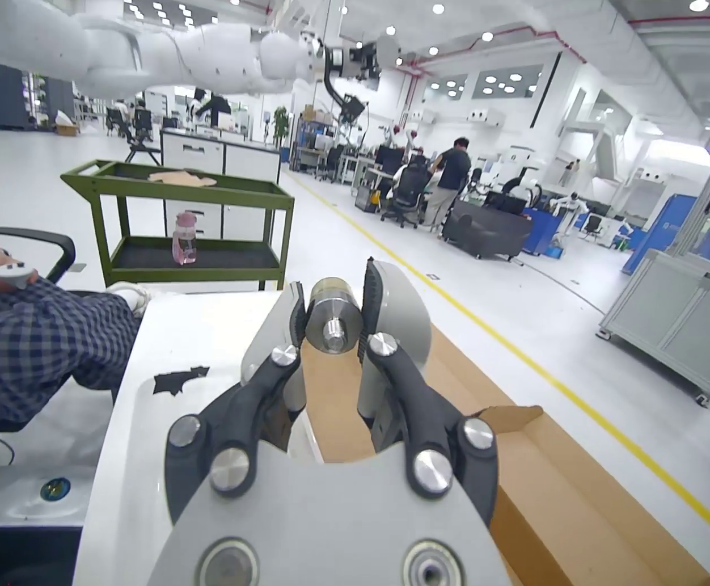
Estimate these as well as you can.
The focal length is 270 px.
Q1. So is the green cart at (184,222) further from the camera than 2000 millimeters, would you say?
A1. no

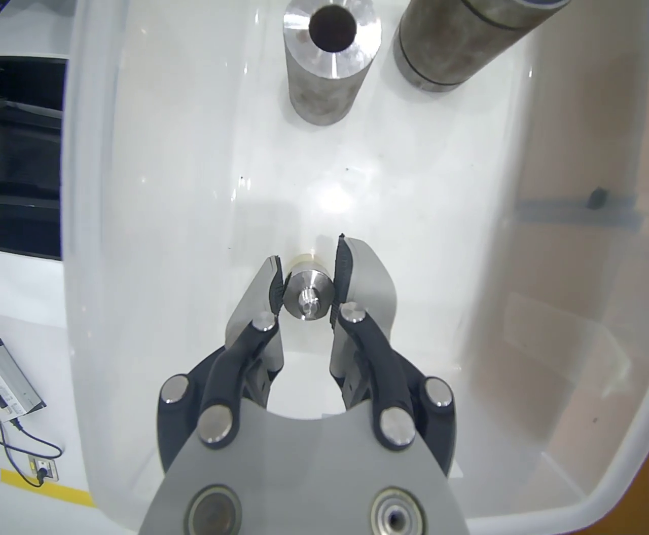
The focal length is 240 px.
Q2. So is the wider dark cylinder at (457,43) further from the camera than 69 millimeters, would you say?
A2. yes

